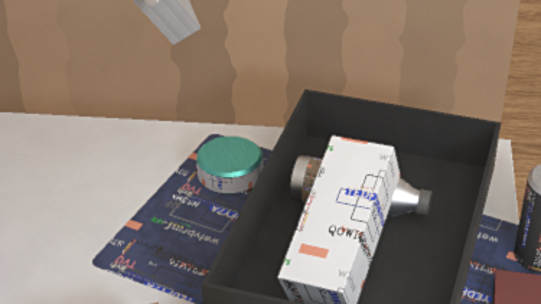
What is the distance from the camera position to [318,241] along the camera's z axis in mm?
1079

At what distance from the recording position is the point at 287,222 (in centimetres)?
122.5

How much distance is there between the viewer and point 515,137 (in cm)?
281.9

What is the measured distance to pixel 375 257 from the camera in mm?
1173

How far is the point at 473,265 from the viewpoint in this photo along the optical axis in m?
1.162

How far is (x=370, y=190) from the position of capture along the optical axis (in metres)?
1.099

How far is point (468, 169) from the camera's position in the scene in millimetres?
1300

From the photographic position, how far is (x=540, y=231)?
110.6cm

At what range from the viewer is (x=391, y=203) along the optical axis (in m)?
1.191
